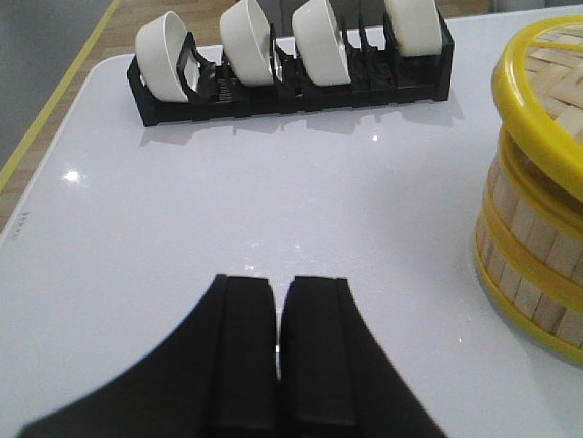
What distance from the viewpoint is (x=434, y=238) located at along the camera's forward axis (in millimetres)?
484

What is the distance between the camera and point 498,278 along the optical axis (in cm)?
41.3

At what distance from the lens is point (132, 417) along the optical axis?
68 millimetres

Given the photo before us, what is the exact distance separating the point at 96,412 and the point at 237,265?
0.414m

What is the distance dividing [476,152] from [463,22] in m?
0.323

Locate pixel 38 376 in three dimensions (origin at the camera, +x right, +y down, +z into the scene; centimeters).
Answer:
(-21.1, 13.1, 41.9)

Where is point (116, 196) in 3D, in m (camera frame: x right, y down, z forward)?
(-0.202, -0.026, 0.572)

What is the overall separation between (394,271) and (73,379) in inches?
11.38

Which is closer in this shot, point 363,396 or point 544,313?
point 363,396

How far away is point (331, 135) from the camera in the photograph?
0.616 metres

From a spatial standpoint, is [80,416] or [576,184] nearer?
[80,416]

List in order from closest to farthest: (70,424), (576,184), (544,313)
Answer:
(70,424) < (576,184) < (544,313)

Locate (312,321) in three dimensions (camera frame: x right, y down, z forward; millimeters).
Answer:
(4, 20, 98)

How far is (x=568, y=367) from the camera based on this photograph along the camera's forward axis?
38.5 cm

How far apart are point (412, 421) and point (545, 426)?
0.341 metres

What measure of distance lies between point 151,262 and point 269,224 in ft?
0.407

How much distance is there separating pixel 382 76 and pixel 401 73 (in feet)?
0.082

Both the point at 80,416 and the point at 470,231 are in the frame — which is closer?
the point at 80,416

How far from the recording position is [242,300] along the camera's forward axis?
0.103 meters

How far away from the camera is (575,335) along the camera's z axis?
36.8 cm

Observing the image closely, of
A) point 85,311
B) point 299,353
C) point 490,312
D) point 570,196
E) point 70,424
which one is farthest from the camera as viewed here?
point 85,311

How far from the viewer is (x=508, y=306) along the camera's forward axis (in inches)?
16.08

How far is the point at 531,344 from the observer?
0.399 m
